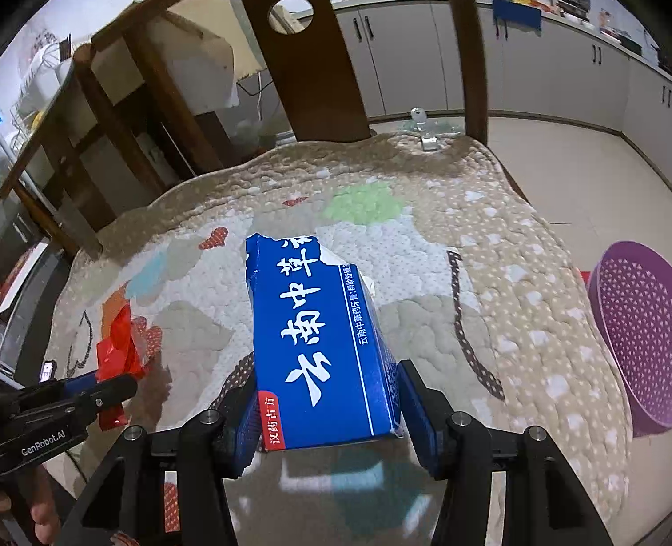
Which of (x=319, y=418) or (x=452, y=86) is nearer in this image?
(x=319, y=418)

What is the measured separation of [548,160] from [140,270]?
4.902ft

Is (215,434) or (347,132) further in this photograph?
(347,132)

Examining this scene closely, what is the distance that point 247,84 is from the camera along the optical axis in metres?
1.096

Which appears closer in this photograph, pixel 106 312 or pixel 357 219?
pixel 357 219

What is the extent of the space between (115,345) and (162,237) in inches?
10.72

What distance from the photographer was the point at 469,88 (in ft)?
0.759

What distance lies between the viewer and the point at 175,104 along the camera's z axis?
25.2cm

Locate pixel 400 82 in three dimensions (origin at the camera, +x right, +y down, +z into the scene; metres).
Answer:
(0.342, -1.025, 1.172)

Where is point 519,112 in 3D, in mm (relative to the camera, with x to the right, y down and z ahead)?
(1098, -996, 1156)

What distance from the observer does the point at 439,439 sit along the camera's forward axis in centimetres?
6.2

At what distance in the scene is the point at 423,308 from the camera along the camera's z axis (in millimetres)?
185

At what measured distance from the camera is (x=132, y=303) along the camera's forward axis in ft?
0.947

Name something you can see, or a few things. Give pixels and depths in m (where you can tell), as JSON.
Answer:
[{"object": "purple basket", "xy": [640, 342]}, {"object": "torn blue carton", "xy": [316, 338], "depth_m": 0.095}]

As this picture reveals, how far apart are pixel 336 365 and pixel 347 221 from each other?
0.646 ft

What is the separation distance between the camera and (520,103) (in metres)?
1.109

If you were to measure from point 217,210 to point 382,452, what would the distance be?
1.166 ft

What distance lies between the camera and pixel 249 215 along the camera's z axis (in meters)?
0.329
